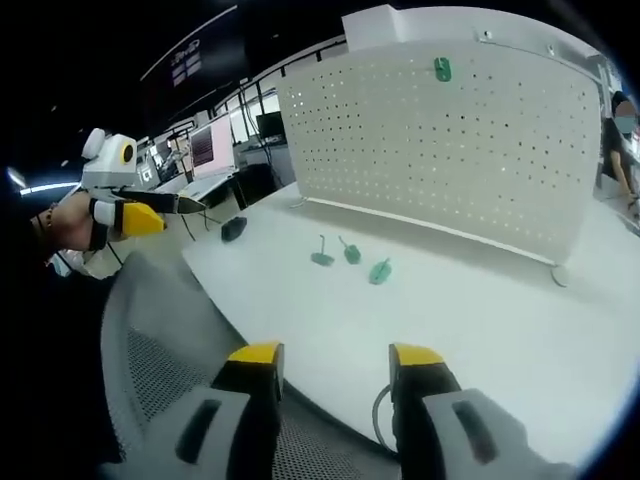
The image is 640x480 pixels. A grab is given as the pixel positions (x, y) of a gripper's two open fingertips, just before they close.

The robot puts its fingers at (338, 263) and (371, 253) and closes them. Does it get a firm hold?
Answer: No

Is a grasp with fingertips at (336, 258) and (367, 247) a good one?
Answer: Yes

